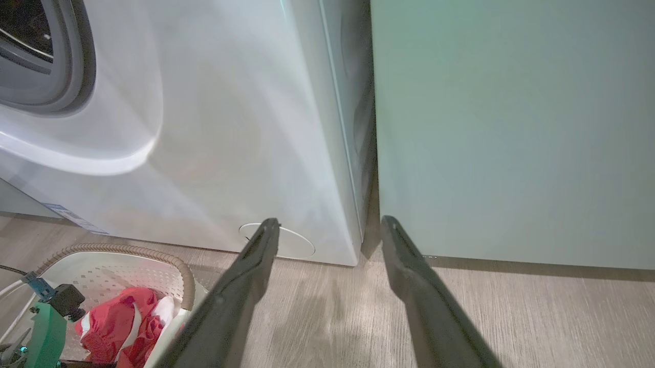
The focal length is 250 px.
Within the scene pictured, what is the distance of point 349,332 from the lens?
1.146ft

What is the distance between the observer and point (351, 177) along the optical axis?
246 mm

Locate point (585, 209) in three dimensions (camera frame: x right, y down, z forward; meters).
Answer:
(0.212, 0.019, 0.195)

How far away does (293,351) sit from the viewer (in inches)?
13.65

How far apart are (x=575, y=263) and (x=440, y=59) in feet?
0.998

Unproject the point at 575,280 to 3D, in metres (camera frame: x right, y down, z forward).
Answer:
(0.351, 0.133, 0.336)

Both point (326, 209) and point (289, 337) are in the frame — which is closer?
point (326, 209)

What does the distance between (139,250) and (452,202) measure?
38.5 cm

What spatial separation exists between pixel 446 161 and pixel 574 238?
0.564ft

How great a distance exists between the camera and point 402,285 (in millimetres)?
80

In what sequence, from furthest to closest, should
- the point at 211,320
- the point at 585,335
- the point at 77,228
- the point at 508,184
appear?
the point at 77,228
the point at 585,335
the point at 508,184
the point at 211,320

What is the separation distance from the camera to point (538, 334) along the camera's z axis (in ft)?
1.007

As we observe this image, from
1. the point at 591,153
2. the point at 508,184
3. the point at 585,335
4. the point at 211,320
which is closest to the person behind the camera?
the point at 211,320

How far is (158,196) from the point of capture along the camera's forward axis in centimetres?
31.1

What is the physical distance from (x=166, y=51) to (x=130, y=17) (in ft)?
0.124

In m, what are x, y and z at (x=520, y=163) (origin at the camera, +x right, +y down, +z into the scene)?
(0.135, -0.015, 0.171)

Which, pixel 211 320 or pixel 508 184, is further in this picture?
pixel 508 184

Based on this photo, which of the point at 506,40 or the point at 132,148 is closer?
the point at 506,40

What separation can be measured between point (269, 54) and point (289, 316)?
14.37 inches

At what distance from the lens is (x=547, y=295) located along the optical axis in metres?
0.332

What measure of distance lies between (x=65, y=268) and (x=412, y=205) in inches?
19.62

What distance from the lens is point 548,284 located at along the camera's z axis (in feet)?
1.115

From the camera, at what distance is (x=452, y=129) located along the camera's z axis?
16.0 centimetres
